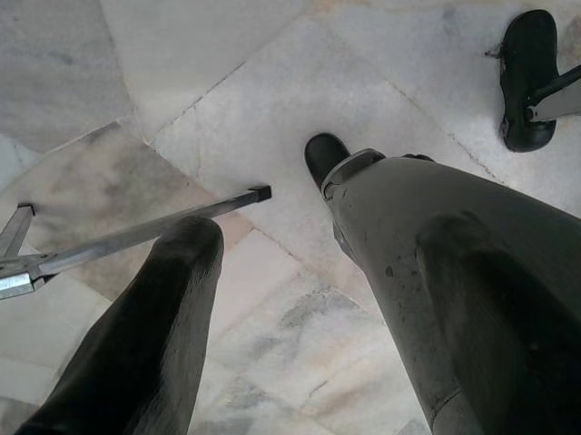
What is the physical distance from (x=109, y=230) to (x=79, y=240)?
0.195 ft

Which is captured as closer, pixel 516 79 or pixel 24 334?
pixel 516 79

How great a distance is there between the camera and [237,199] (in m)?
0.54

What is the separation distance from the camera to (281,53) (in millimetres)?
523

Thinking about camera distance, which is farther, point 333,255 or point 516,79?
point 333,255

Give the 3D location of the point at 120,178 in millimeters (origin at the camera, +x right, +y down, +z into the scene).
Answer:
(-279, -66, 590)

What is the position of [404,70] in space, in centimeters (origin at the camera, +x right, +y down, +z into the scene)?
(16.6, -21.6, 52.5)

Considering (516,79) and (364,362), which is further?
(364,362)

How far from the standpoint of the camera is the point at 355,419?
73.3cm

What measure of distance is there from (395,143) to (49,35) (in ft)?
1.76

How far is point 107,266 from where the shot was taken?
25.24 inches

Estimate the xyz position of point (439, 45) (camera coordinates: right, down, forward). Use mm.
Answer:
(213, -247, 513)

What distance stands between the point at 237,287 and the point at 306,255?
13.9 centimetres

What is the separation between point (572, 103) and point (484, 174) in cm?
15.5

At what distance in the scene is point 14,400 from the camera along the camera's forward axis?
0.76 metres

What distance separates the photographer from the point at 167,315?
2.40 inches

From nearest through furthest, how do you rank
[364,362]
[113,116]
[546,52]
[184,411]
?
[184,411]
[546,52]
[113,116]
[364,362]

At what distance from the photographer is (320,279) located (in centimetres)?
63.5

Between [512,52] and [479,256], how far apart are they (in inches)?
21.92

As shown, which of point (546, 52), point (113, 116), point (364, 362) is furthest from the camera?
point (364, 362)

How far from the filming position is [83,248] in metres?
0.37

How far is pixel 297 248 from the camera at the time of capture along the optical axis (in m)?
0.62

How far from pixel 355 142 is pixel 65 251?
1.346 ft
